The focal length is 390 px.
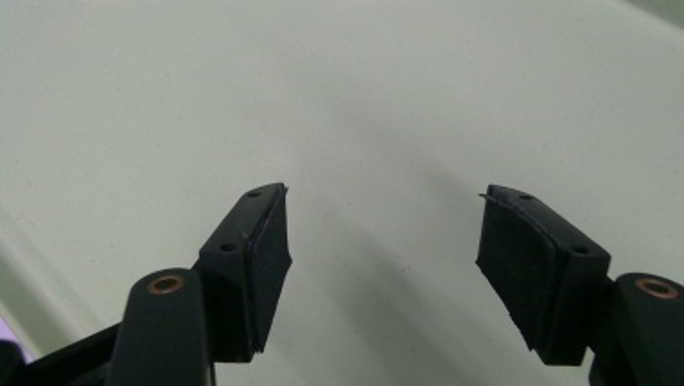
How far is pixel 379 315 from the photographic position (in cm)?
13.7

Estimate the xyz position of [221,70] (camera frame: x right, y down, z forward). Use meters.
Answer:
(-0.054, -0.055, 0.176)

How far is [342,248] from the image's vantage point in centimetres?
14.6

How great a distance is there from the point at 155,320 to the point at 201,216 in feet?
0.31

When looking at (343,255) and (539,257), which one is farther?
(343,255)

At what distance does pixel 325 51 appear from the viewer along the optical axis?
0.18m

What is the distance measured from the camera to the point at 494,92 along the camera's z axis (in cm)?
16.6

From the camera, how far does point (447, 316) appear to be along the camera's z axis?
13.5 cm

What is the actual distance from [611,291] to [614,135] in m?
0.12

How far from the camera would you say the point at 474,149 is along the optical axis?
157 mm

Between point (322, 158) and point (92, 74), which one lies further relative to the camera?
point (92, 74)

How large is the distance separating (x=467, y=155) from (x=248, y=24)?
0.12 meters

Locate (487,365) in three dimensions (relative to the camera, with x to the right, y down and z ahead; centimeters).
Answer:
(4.9, 5.8, 12.9)

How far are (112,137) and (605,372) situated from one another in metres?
0.18

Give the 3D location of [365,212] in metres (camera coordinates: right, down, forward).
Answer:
(0.009, 0.008, 0.150)

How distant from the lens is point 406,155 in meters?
0.16

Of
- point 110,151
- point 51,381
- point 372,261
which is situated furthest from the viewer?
point 110,151

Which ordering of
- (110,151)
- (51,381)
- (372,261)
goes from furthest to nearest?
(110,151)
(372,261)
(51,381)

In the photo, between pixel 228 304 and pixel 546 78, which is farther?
pixel 546 78

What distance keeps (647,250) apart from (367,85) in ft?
0.41

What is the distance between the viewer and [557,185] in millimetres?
150

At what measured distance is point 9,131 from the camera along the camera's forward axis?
0.17 meters
